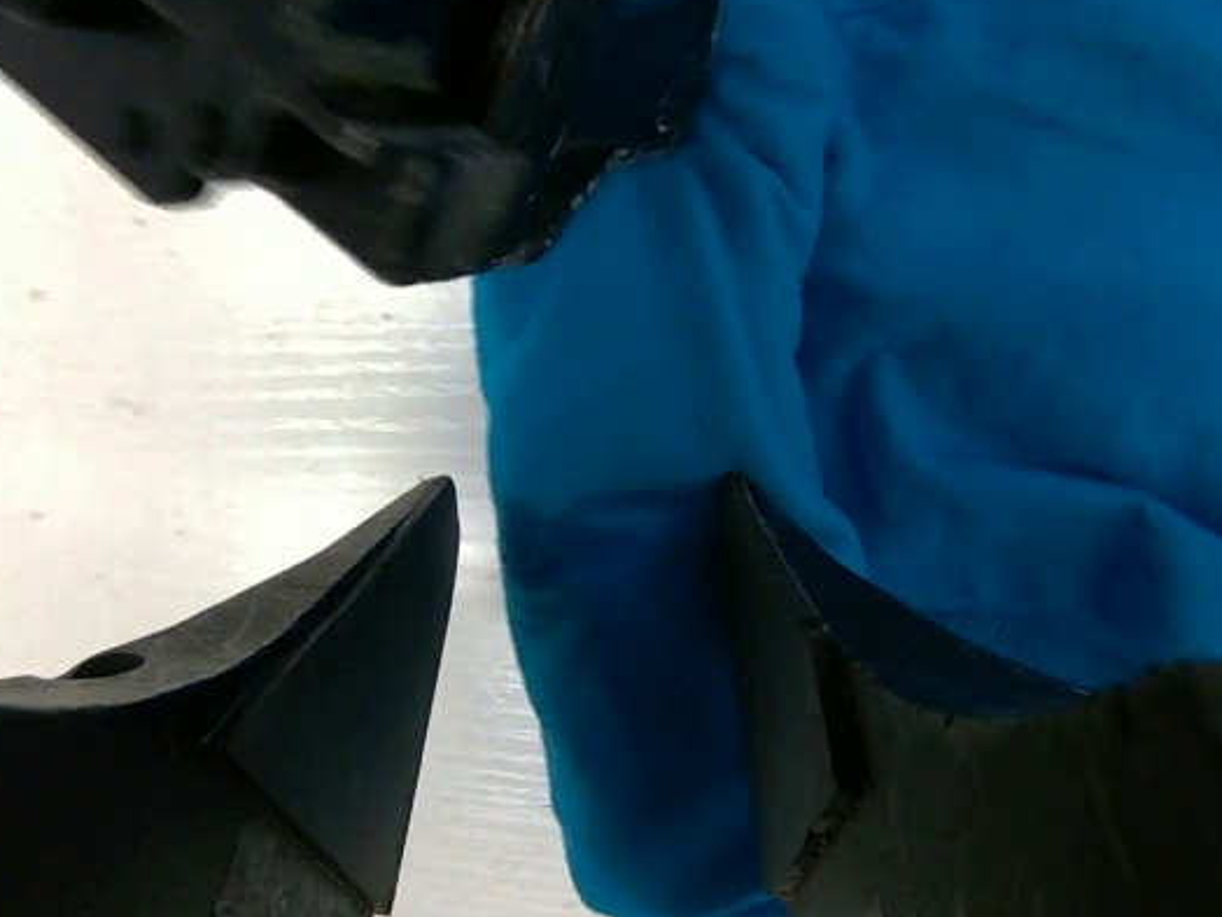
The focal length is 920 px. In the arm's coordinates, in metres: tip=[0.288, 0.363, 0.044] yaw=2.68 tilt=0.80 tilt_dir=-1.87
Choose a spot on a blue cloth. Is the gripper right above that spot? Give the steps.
Blue cloth: at (980, 274)
Going straight down, the gripper lands at: (585, 505)
Error right in the picture: about 0.064 m
Error up in the picture: about 0.037 m
Picture right, in the arm's axes = (cos(yaw), sin(yaw)) = (cos(2.68), sin(2.68)) = (-0.895, 0.445)
Picture up, in the arm's axes = (-sin(yaw), cos(yaw)) = (-0.445, -0.895)
Move = error right * picture right + error up * picture up = 0.064 * (-0.895, 0.445) + 0.037 * (-0.445, -0.895) = (-0.074, -0.005) m
Goal = tip + move = (0.288, 0.363) + (-0.074, -0.005) = (0.214, 0.358) m
Length of the move = sqrt((-0.074)^2 + (-0.005)^2) = 0.074 m
Lined up (within 0.02 m)? 0.074 >= 0.02, so no
